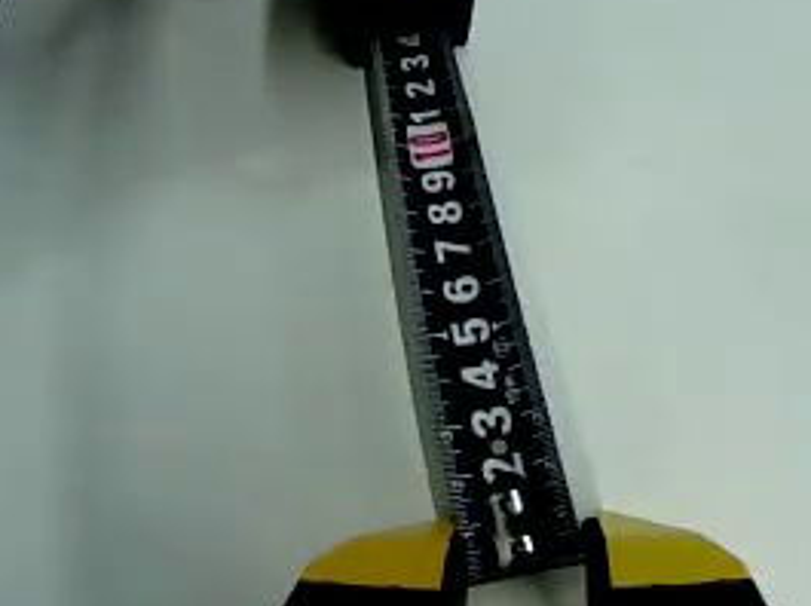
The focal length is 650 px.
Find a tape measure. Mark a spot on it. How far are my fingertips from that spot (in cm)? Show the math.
Where the fingertips would meet: at (521, 513), depth ≈ 12.5 cm
Tape measure: at (475, 384), depth ≈ 12.6 cm
Ahead = object depth - fingertip depth = 12.6 - 12.5 = 0.1 cm
Right of the fingertips ≈ -0.9 cm
Down from the fingertips ≈ -2.9 cm
Distance = √(ahead² + right² + down²) = √(0.1² + (-0.9)² + (-2.9)²) = 3.0 cm
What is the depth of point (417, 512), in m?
0.13
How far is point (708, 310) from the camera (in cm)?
14.9
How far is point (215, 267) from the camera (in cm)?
15.9
